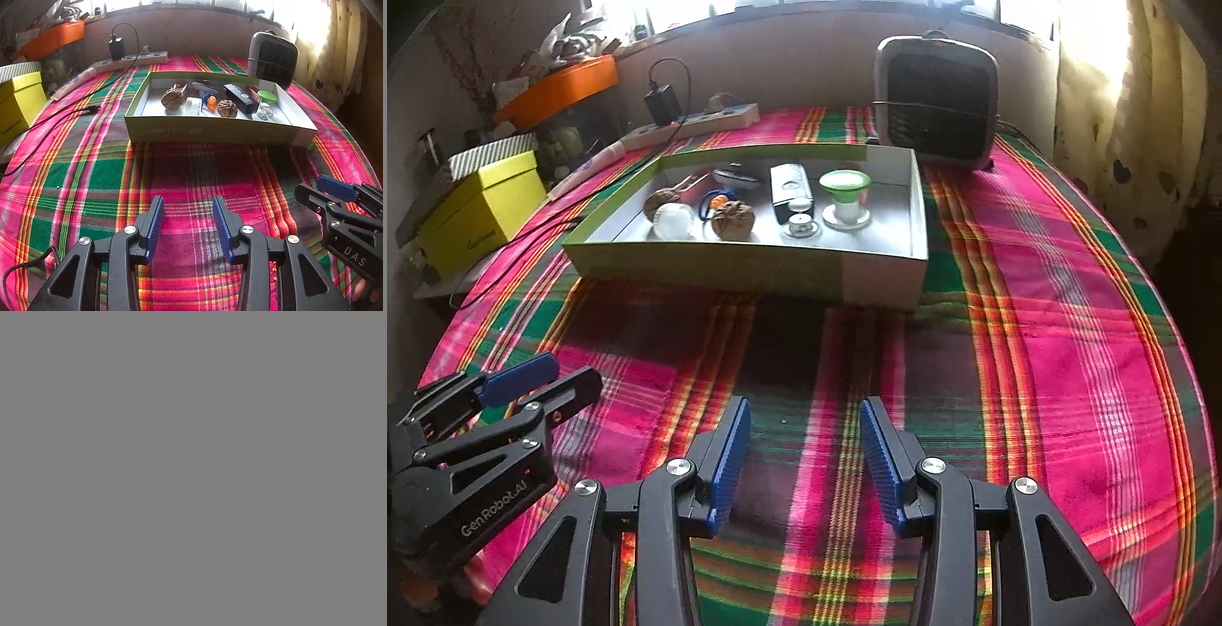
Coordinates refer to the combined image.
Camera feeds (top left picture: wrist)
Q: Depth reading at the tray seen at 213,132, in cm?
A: 16.1
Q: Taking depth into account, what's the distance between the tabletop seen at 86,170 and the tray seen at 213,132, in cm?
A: 14.5
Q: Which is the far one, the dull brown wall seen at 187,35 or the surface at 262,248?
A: dull brown wall seen at 187,35
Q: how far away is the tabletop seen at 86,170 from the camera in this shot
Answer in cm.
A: 14.3
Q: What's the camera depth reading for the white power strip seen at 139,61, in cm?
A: 37.7
